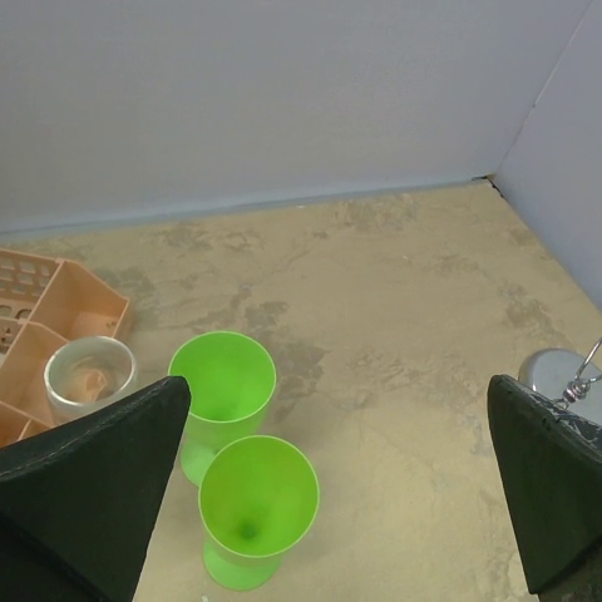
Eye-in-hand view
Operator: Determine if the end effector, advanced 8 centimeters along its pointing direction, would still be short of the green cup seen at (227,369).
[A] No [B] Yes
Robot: B
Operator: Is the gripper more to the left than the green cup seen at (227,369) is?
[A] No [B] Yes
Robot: A
